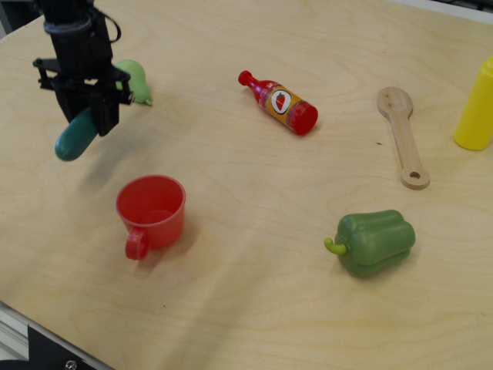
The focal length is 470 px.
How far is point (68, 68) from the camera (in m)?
0.426
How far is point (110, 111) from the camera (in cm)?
46.6
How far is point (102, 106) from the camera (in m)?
0.438
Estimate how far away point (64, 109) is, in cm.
46.0
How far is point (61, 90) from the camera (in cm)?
44.4
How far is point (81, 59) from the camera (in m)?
0.415
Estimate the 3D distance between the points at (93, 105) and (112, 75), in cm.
3.5
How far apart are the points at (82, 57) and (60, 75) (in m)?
0.048
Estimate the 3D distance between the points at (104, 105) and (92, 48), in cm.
5.2
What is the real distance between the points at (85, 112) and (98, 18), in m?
0.102
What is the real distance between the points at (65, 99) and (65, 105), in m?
0.007
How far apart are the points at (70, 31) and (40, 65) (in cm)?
7.1
